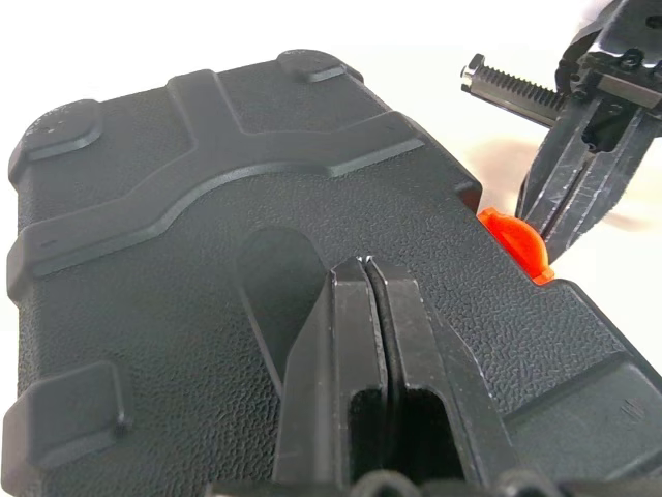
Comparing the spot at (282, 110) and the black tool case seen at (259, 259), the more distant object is the spot at (282, 110).
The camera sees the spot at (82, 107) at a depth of 16 cm.
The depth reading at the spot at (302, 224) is 13 cm.
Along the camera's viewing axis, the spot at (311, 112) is 16 cm out.
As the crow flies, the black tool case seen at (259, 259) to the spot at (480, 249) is 7 cm.
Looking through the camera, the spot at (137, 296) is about 12 cm away.
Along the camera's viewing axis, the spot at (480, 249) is 12 cm out.
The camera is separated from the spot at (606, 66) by 13 cm.
